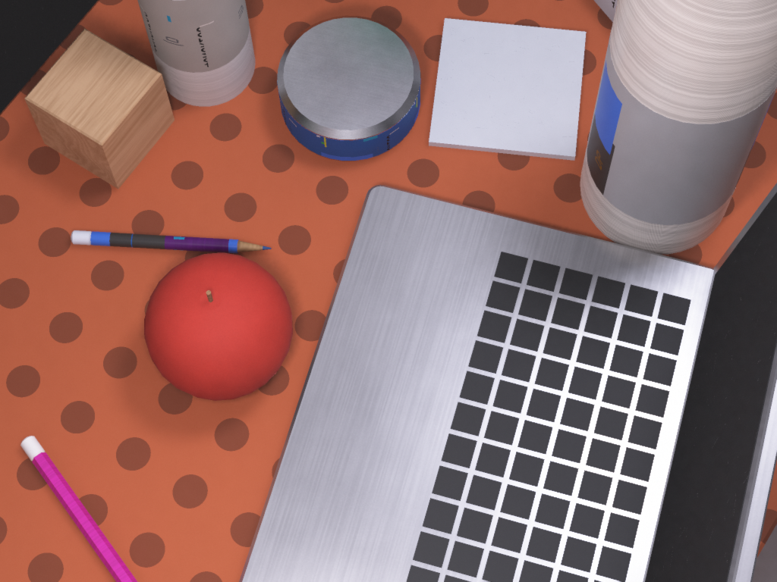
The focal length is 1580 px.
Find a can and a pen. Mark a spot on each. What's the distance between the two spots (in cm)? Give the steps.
Can: at (349, 88), depth ≈ 92.7 cm
Pen: at (163, 242), depth ≈ 92.0 cm
Difference in the image plane ≈ 14.1 cm
Depth difference = 92.7 − 92.0 = 0.7 cm
Distance = √(difference in the image plane² + depth difference²) = √(14.1² + 0.7²) = 14.1 cm
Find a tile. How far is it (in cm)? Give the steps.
Position in the image: (508, 89)
Opposite edges: (436, 81), (579, 96)
Size in the image = √((579 − 436)² + (96 − 81)²) = 144 px
Physical size ≈ 8.7 cm
Depth = focal length × physical size / size in the image = 1580 × 8.7 / 144 = 95.5 cm
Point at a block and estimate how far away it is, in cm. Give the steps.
Position in the image: (101, 107)
Opposite edges: (51, 67), (151, 148)
Size in the image = √((151 − 51)² + (148 − 67)²) = 129 px
Physical size ≈ 7.6 cm
Depth = focal length × physical size / size in the image = 1580 × 7.6 / 129 = 93.1 cm
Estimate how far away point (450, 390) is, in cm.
87.7
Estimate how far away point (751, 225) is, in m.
0.832
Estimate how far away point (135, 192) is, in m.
0.942
